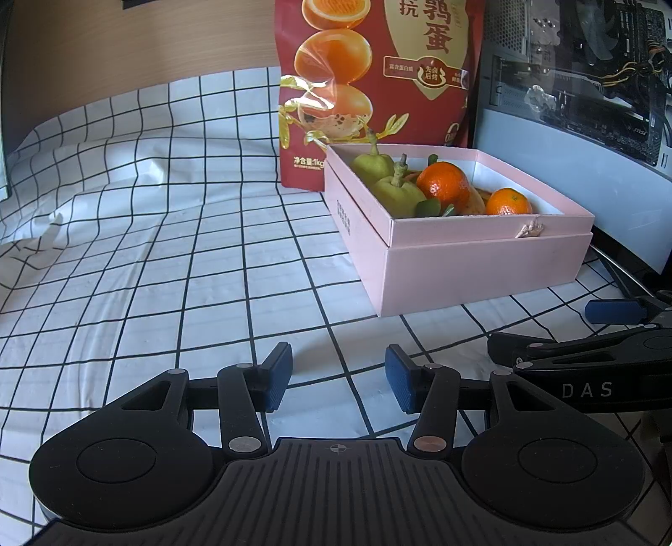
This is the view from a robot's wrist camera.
1. Find the white checked cloth and give the pixel.
x=167, y=251
2. Give the depth of the pears at x=397, y=193 relative to the camera.
Seen from the camera, the pears at x=397, y=193 lies at a depth of 0.211 meters.
